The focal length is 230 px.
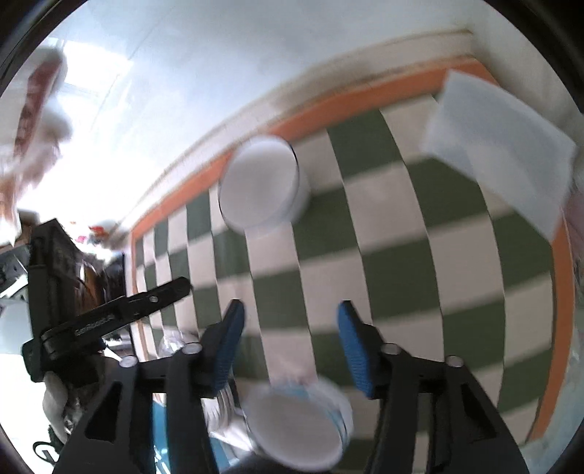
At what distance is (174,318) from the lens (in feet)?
1.349

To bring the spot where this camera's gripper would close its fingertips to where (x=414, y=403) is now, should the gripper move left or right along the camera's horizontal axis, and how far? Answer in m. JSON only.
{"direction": "right", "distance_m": 0.035}

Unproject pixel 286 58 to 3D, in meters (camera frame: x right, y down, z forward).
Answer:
(-0.005, -0.232, 0.207)

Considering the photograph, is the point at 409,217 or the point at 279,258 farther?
the point at 279,258

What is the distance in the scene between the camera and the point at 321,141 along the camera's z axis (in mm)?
268

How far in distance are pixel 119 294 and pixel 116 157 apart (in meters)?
0.540

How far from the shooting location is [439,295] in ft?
0.613

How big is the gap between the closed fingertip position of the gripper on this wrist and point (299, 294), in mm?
141

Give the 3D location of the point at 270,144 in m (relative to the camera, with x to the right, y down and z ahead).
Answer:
(-0.023, -0.115, 0.237)

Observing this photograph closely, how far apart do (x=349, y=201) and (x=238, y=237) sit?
0.167 meters

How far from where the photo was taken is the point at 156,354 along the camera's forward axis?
461 mm

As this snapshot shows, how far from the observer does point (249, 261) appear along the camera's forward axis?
311mm

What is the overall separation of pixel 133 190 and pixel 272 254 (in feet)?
1.276

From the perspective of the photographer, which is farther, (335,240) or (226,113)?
(226,113)

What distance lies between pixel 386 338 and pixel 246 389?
0.234 metres

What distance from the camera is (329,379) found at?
0.238m

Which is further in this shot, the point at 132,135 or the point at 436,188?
the point at 132,135

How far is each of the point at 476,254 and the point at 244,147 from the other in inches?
11.32

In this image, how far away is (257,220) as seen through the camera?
10.05 inches

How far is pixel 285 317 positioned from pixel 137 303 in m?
0.179

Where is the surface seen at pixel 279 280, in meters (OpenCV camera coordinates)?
(-0.015, 0.043, 0.284)

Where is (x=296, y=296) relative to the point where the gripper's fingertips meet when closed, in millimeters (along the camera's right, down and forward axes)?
(6, 24, 141)

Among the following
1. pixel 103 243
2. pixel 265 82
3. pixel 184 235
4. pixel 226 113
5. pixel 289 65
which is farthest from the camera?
pixel 103 243

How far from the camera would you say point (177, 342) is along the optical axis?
33.2cm

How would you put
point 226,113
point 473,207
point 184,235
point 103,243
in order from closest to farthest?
point 473,207 → point 226,113 → point 184,235 → point 103,243

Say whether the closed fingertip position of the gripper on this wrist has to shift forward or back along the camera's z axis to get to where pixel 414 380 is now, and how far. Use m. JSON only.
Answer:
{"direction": "back", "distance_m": 0.073}

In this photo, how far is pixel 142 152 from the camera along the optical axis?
311mm
